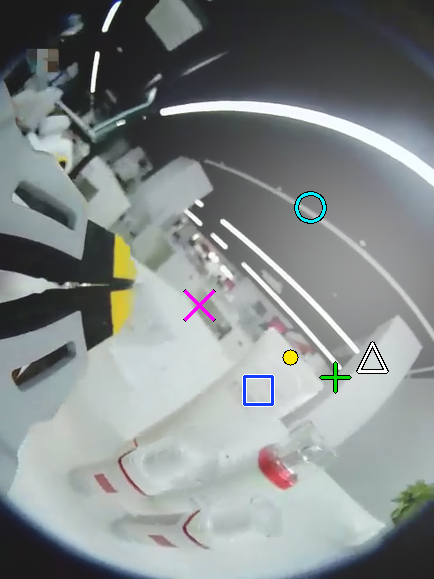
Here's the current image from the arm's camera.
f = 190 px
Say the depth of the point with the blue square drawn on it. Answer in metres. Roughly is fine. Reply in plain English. The point with the blue square drawn on it sits about 0.1 meters away.
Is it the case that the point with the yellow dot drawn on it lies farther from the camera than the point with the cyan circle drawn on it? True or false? False
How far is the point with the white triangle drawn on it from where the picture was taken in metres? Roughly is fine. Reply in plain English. 1.7 meters from the camera.
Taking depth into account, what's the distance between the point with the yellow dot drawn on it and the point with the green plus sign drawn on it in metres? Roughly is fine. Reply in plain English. I'd say 2.7 meters.
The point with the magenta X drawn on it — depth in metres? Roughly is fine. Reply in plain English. The depth is 2.7 meters.
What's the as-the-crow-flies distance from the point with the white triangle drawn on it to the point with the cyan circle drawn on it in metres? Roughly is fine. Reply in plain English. roughly 2.2 meters
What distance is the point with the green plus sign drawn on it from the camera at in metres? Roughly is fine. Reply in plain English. Estimated at 2.0 meters.
